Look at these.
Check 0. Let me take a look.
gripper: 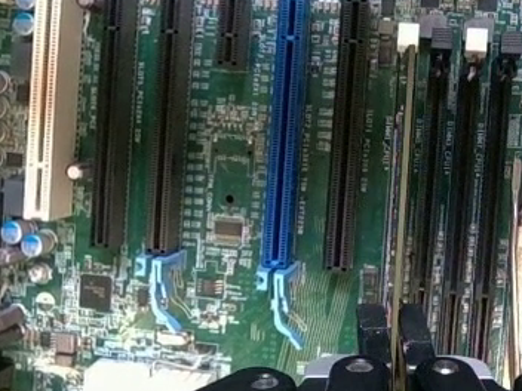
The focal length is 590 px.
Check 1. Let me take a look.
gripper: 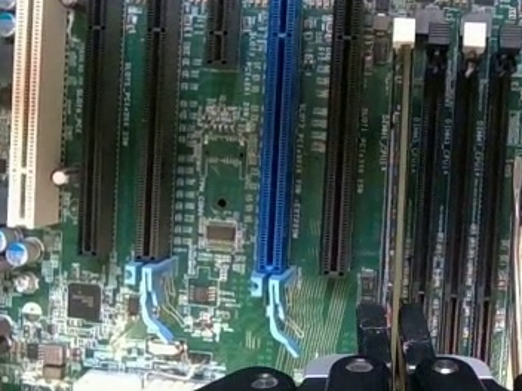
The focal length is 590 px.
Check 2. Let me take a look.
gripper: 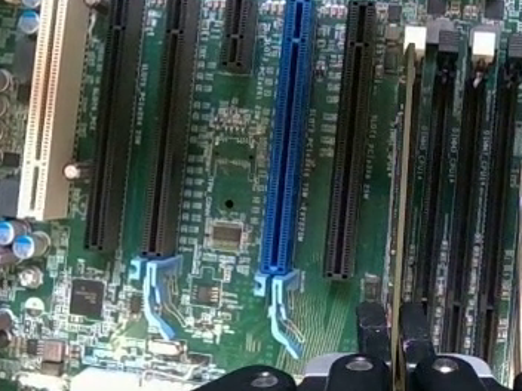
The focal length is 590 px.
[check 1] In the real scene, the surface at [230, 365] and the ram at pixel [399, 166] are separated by 8.8 cm, point to point.
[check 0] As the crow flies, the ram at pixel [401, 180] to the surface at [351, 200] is 1.8 cm.
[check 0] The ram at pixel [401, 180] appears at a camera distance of 18.6 cm.
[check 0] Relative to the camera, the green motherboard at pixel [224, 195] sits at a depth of 20.6 cm.
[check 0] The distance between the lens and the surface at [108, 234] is 20.7 cm.
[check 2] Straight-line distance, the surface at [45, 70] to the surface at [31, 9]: 2.6 cm.
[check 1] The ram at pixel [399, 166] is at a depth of 18.1 cm.
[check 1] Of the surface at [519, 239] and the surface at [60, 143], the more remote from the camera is the surface at [60, 143].
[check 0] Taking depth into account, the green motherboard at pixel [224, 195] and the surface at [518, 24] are 11.4 cm apart.
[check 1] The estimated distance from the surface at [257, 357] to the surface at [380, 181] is 7.2 cm.
